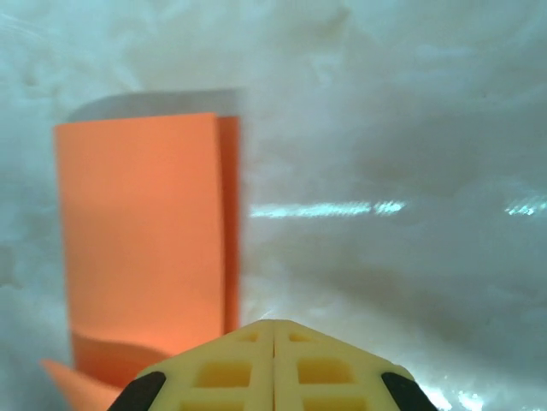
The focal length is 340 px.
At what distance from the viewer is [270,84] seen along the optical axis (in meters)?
0.109

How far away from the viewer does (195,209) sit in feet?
0.411

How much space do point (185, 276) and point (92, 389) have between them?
82mm

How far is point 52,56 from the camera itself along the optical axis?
152mm

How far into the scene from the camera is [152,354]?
0.142m

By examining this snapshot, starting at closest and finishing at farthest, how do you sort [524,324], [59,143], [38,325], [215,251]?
[524,324]
[215,251]
[59,143]
[38,325]

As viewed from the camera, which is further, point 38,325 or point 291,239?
point 38,325

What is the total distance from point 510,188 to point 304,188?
0.181 feet

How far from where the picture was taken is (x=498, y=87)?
0.274 ft

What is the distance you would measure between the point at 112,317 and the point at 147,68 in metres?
0.108

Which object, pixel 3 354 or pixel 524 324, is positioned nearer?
pixel 524 324

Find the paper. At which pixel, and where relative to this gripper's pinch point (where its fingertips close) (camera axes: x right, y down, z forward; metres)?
(145, 231), offset (-0.053, -0.026, 0.044)

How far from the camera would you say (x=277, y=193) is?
111 millimetres

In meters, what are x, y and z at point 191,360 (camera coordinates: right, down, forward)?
(-0.017, 0.031, 0.068)

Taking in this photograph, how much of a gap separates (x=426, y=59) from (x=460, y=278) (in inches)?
2.36

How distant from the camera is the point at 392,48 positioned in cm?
9.3

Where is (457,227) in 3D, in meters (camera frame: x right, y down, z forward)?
(0.050, 0.005, 0.090)

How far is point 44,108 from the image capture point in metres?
0.158
